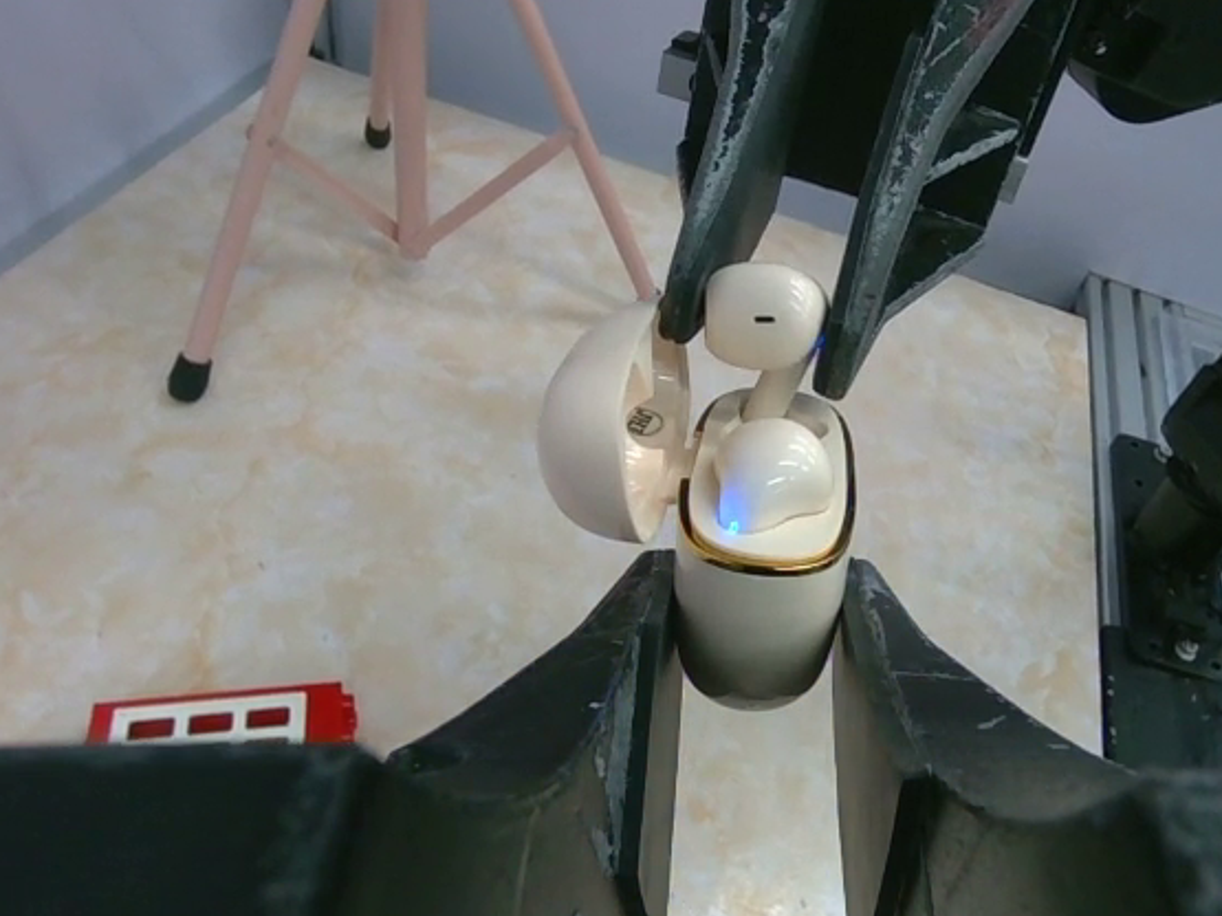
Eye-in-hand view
true length of the lid: 0.031 metres
breadth of the earbud at pixel (x=773, y=465): 0.014 metres
the lid real width: 0.018 metres
the pink tripod leg at pixel (x=190, y=377)/the earbud at pixel (x=773, y=465) closer to camera: the earbud
viewer distance to the charging case: 0.119 metres
